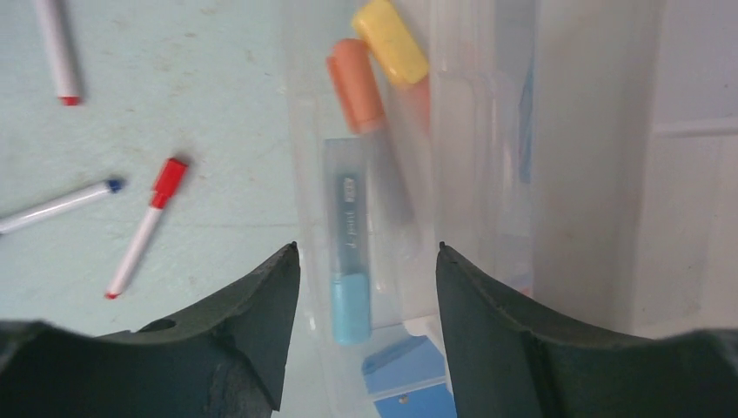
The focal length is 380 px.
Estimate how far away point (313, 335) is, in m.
0.308
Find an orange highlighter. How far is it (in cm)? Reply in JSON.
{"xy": [349, 67], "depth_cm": 18.5}
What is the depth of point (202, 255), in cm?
27.2
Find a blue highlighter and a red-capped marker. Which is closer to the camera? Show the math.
Blue highlighter: pixel (345, 169), depth ≈ 19.8 cm
Red-capped marker: pixel (175, 167), depth ≈ 24.6 cm
Compare the depths: 19.8 < 24.6
Closer to the camera: blue highlighter
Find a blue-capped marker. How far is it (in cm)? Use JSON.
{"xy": [88, 195], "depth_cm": 23.8}
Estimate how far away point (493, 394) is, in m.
0.082
